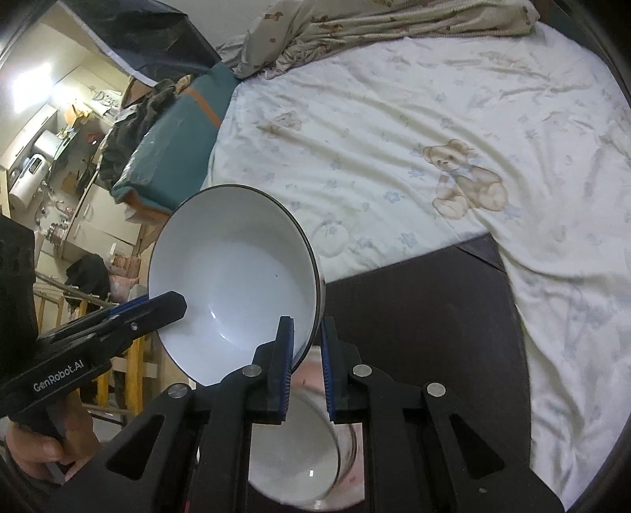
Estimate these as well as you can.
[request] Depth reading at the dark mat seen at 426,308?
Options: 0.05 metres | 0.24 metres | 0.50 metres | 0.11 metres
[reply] 0.24 metres
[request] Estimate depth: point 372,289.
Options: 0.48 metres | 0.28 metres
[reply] 0.28 metres
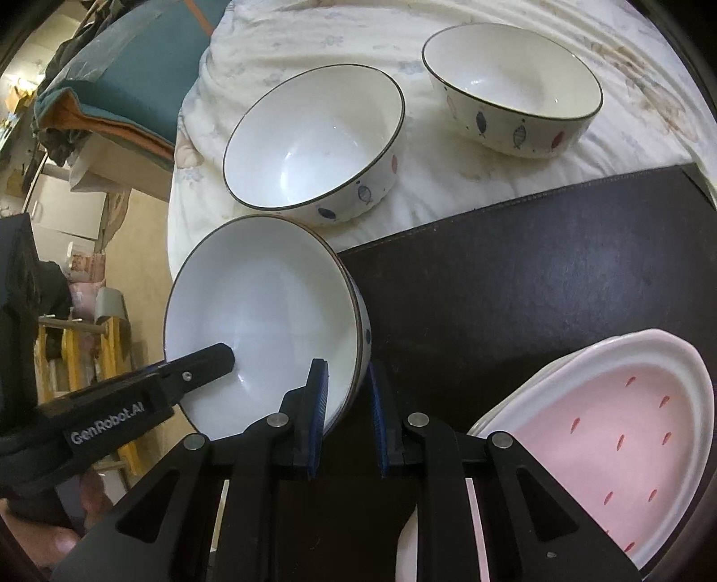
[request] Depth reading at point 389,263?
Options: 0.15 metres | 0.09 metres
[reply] 0.15 metres
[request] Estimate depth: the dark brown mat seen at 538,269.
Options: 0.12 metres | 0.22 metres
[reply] 0.12 metres
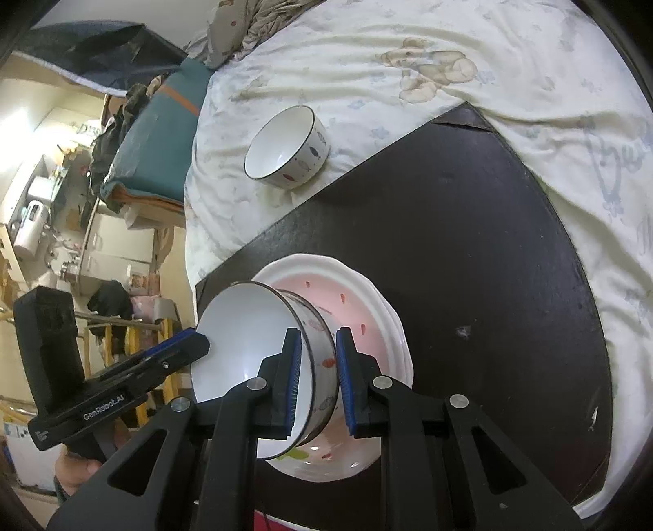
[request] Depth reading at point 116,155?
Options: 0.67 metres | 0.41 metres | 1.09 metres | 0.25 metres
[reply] 0.41 metres
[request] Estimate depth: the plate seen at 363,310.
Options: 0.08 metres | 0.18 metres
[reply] 0.18 metres
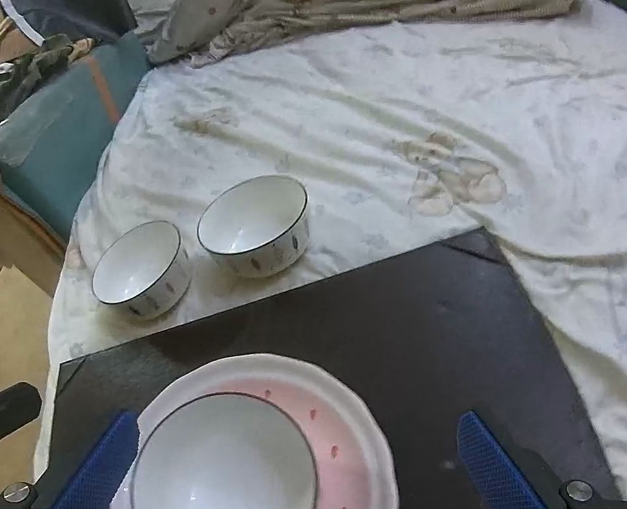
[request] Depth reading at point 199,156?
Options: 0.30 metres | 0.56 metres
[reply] 0.56 metres
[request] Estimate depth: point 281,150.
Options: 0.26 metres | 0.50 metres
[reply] 0.50 metres
